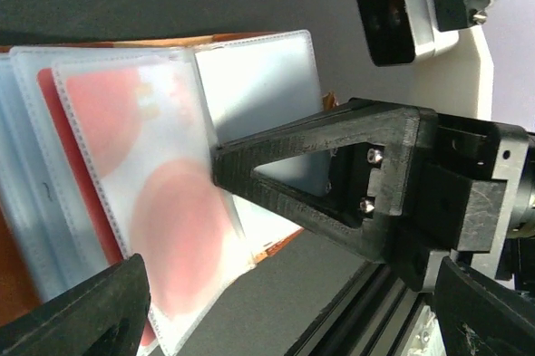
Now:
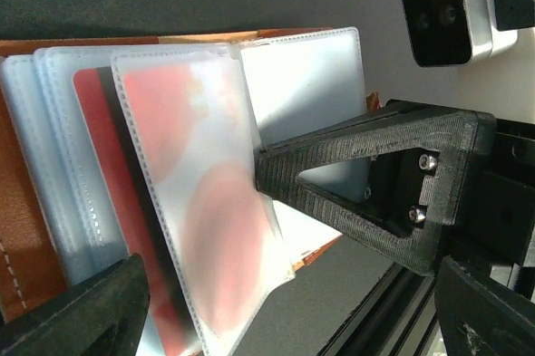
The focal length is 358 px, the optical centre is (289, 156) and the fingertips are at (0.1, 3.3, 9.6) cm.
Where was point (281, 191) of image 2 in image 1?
[238, 185]
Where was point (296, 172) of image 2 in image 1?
[251, 168]
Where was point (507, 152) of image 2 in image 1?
[448, 145]
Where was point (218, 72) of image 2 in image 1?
[169, 74]
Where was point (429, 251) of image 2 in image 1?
[378, 240]
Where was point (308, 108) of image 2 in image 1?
[265, 107]
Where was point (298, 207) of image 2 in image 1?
[255, 201]
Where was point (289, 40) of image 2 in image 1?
[243, 43]
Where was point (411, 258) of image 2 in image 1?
[362, 247]
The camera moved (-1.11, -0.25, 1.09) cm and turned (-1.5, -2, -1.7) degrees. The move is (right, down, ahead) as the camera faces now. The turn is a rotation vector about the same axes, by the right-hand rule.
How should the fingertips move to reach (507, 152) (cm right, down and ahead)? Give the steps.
In image 1: (448, 145)
Lens distortion: small
Corrected for the turn = (448, 145) rotated by (1.5, 2, 1.7) degrees = (464, 140)
Shift in x = 464 - 507 = -43 px
Pixels from centre = 464 - 289 = 175 px
Depth = (focal length * move right - pixels from centre * move ahead) / shift = (358 * (-1.11) - 175 * 1.09) / (-43) = (-397.38 - 190.75) / (-43) = -588.13 / (-43) = 13.7 cm
Right of the camera = (x - centre x) * depth / focal length = (507 - 289) * 13.7 / 358 = 8.3 cm
Down from the camera = (y - centre y) * depth / focal length = (152 - 156) * 13.7 / 358 = -0.2 cm
From the fingertips = (right, down, depth) - fingertips = (8.3, -0.2, 13.7) - (0.1, 3.3, 9.6) = (8.2, -3.5, 4.1) cm
Between the fingers? no
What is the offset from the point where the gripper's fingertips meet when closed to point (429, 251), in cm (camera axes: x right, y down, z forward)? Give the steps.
In image 1: (378, 240)
Lens distortion: small
Corrected for the turn = (378, 240) rotated by (1.5, 2, 1.7) degrees = (388, 234)
Shift in x = 388 - 429 = -41 px
Pixels from centre = 388 - 289 = 99 px
Depth = (focal length * move right - pixels from centre * move ahead) / shift = (358 * (-1.11) - 99 * 1.09) / (-41) = (-397.38 - 107.91) / (-41) = -505.29 / (-41) = 12.3 cm
Right of the camera = (x - centre x) * depth / focal length = (429 - 289) * 12.3 / 358 = 4.8 cm
Down from the camera = (y - centre y) * depth / focal length = (251 - 156) * 12.3 / 358 = 3.3 cm
From the fingertips = (right, down, depth) - fingertips = (4.8, 3.3, 12.3) - (0.1, 3.3, 9.6) = (4.7, 0.0, 2.7) cm
Between the fingers? no
